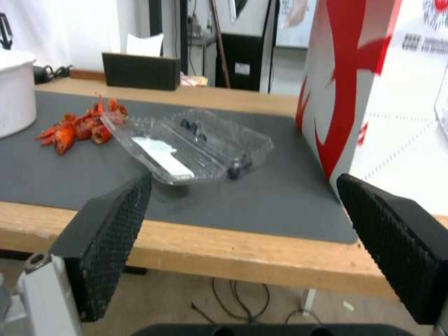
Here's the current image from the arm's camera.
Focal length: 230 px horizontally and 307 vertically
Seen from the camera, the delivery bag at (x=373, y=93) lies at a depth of 24.5cm.
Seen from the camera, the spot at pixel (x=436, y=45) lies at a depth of 23.3cm.
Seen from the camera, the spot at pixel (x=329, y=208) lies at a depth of 28.7cm.
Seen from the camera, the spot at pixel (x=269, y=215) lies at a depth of 27.3cm.
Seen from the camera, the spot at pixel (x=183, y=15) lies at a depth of 131.3cm.
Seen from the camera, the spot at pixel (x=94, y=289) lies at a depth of 7.4cm.
